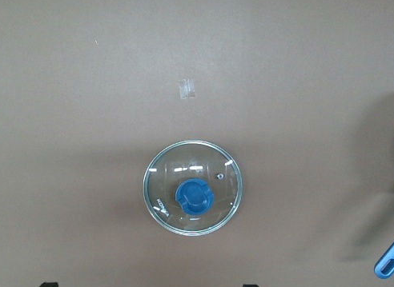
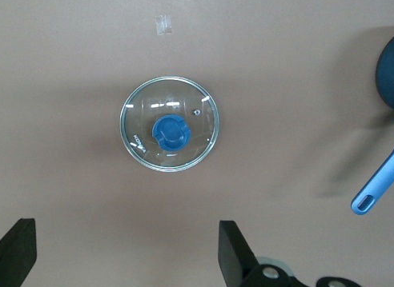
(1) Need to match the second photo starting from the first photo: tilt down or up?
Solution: down
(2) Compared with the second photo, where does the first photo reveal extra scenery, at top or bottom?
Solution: top
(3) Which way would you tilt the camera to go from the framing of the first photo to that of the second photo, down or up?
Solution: down
